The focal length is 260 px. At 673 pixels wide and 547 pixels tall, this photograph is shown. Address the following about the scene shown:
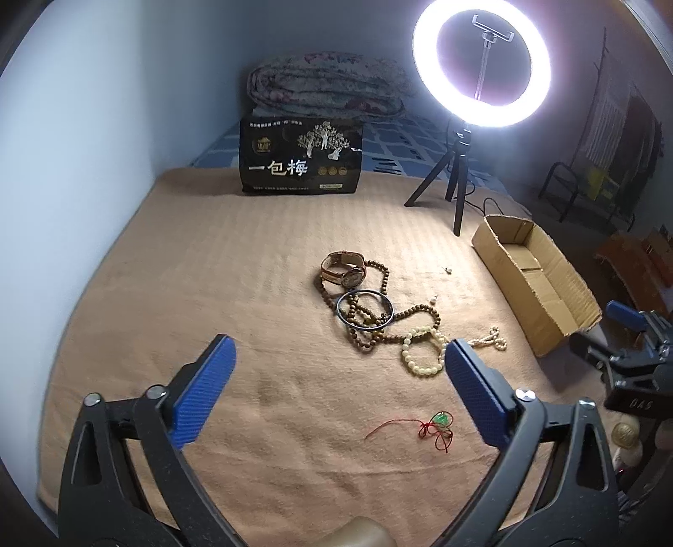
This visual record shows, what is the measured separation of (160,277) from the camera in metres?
0.314

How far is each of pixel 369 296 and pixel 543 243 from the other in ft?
1.293

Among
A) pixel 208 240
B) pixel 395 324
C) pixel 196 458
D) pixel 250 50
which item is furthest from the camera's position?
pixel 250 50

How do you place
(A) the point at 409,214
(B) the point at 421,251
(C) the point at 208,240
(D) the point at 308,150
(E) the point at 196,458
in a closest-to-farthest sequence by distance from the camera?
(E) the point at 196,458, (C) the point at 208,240, (B) the point at 421,251, (D) the point at 308,150, (A) the point at 409,214

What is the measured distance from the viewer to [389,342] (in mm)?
288

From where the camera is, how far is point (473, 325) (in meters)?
0.313

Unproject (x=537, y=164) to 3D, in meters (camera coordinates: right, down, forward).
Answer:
(1.622, -0.822, 1.522)

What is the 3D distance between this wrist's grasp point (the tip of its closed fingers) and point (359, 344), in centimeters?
16.1

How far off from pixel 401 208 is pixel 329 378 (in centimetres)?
36.5

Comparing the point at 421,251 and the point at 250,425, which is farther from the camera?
the point at 421,251

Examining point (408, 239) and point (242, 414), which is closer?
point (242, 414)

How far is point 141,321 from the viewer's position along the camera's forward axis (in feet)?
0.854

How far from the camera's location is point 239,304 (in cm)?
30.5

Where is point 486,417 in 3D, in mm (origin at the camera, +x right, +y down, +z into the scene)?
(51, 52, 67)

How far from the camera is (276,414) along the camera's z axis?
219mm

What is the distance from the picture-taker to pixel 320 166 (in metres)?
0.469

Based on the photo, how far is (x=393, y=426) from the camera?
0.218 meters

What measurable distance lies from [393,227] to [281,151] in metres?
0.249

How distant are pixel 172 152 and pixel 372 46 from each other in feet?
3.835

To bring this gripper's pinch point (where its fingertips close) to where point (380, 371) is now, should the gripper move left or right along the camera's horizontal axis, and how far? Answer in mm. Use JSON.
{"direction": "right", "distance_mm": 47}

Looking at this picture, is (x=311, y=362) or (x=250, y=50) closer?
(x=311, y=362)

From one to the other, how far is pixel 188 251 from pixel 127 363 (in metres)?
0.196

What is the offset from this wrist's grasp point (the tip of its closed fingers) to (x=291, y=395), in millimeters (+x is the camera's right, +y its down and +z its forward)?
(-46, 95, 104)

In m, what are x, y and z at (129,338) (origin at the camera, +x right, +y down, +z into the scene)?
(-0.263, 0.092, 0.240)

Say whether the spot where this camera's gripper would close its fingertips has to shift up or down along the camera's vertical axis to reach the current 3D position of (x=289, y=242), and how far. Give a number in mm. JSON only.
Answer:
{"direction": "up", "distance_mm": 70}

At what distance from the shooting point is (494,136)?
1454 mm

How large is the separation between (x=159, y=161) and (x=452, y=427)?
0.736m
